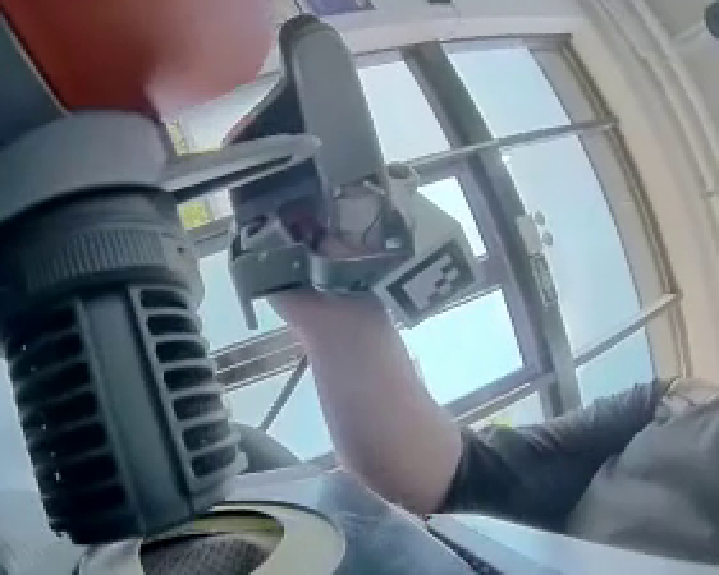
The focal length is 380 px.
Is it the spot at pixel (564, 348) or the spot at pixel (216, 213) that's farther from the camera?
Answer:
the spot at pixel (564, 348)
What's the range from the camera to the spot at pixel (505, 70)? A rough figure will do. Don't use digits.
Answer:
three hundred twenty centimetres
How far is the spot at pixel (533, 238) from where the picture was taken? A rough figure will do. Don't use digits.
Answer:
two hundred eighty-nine centimetres
